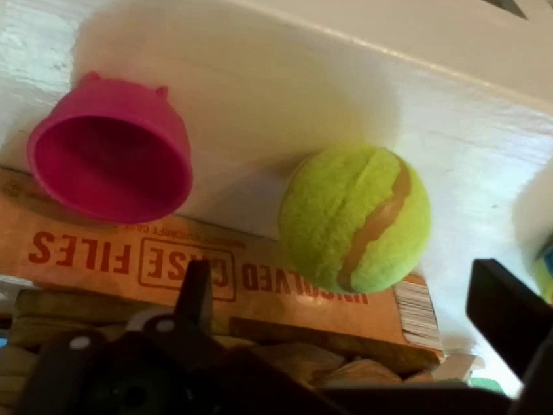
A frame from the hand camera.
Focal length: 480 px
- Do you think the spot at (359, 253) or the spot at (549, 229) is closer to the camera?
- The spot at (359, 253)
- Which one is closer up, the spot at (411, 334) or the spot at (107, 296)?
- The spot at (107, 296)
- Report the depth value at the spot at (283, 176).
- 22.8 cm
